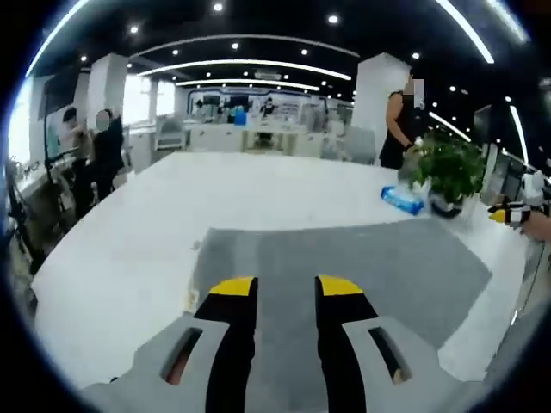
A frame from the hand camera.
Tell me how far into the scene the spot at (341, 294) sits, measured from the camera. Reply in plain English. The camera sees the spot at (341, 294) at a depth of 8.5 cm.
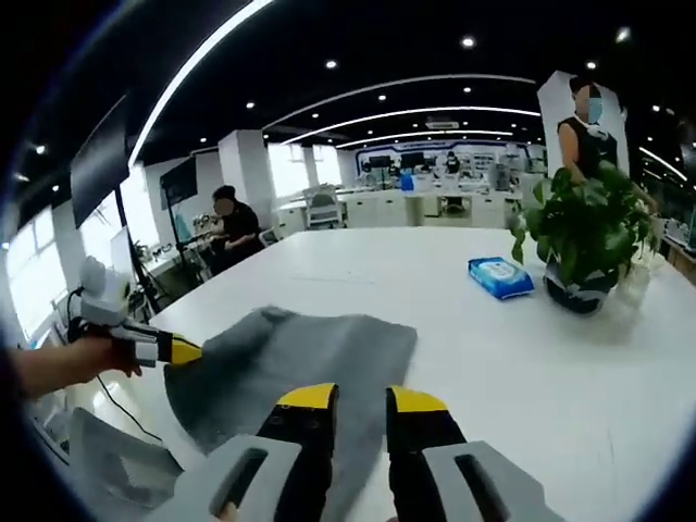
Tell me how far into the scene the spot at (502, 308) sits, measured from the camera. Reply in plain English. The camera sees the spot at (502, 308) at a depth of 40.3 cm.
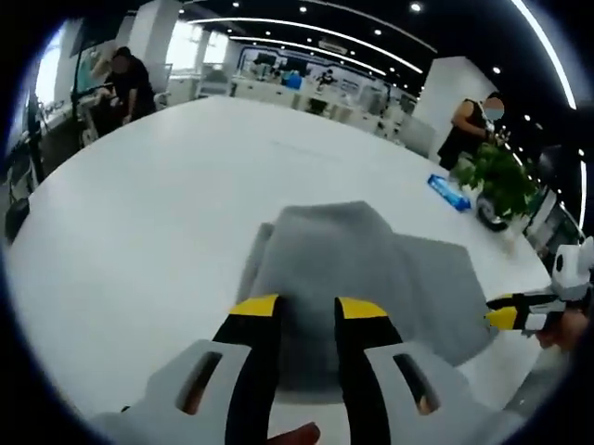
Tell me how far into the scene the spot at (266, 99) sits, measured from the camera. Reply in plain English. The camera sees the spot at (266, 99) at a depth of 223.3 cm.
